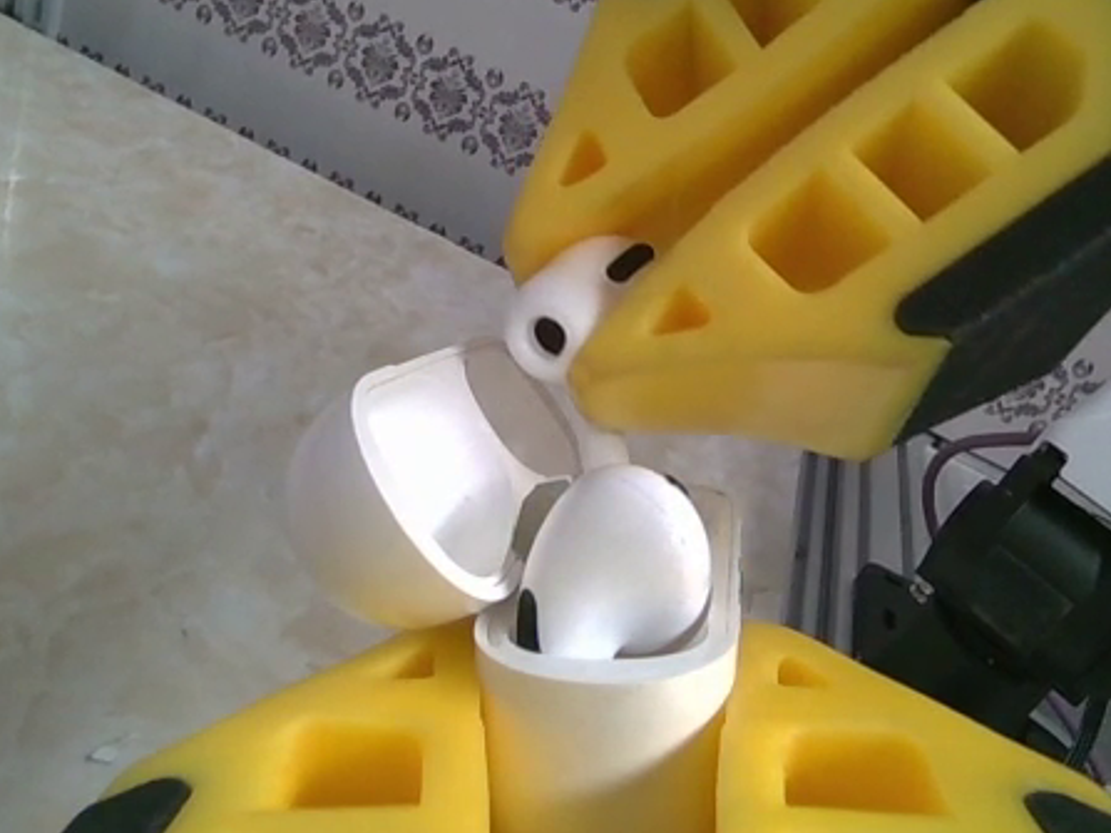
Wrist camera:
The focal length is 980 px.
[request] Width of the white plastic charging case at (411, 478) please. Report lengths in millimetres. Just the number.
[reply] 21
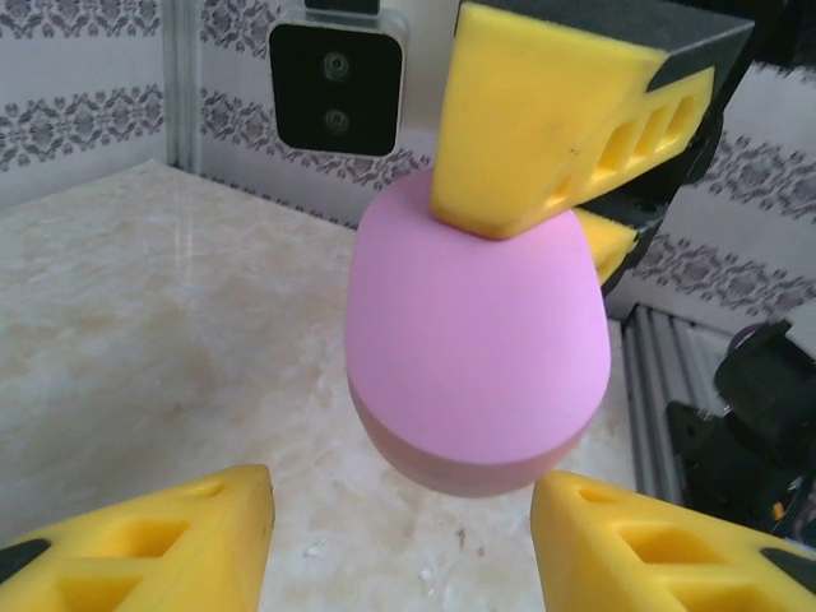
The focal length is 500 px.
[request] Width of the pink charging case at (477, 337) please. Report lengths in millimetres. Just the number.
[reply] 38
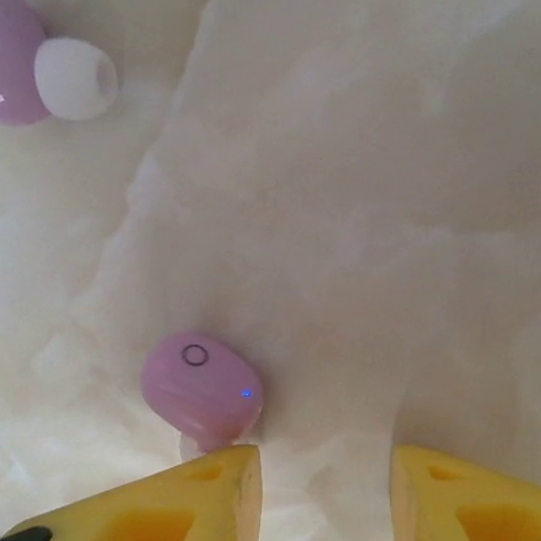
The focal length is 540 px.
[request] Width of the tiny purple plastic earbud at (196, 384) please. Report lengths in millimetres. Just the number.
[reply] 23
